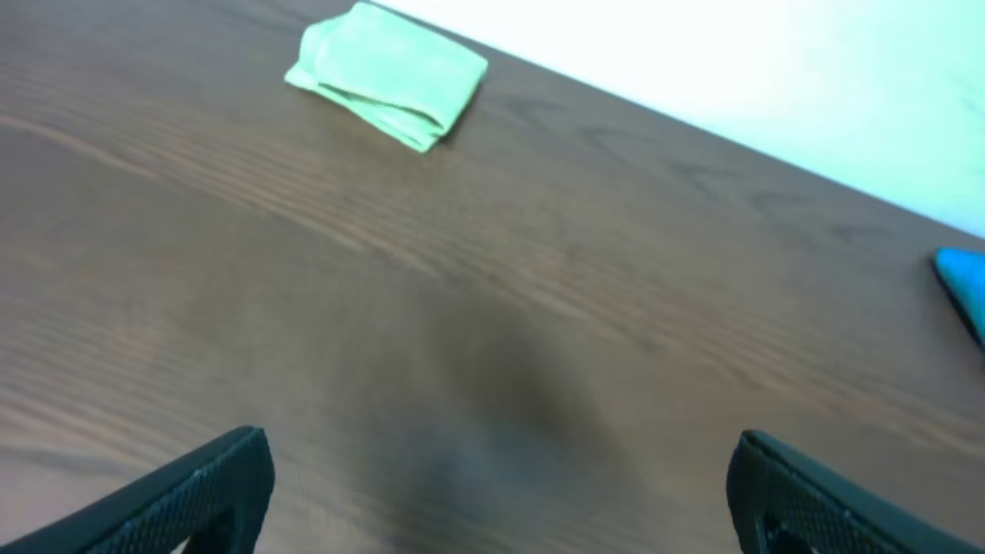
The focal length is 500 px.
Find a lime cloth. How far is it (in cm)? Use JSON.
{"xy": [377, 63], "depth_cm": 45.9}
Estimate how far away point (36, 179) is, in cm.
33.9
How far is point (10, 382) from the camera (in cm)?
26.6
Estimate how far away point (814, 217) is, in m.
0.563
